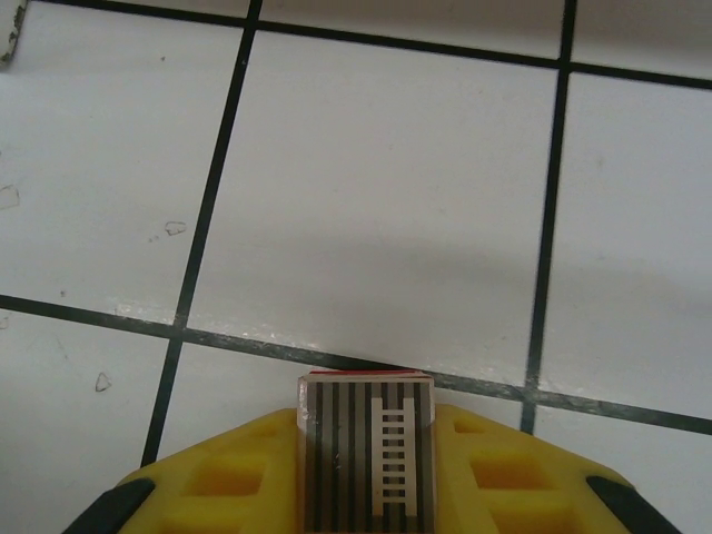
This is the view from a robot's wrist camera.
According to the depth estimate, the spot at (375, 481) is seventy-eight millimetres from the camera.
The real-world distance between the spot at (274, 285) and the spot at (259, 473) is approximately sixty-five millimetres.
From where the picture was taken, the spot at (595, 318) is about one hundred twenty-two millimetres away.
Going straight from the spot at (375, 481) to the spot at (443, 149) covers ninety-four millimetres.
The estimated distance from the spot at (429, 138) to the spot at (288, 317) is sixty-eight millimetres.
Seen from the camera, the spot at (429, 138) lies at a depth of one hundred thirty-two millimetres.
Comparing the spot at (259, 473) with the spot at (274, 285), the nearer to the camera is the spot at (259, 473).
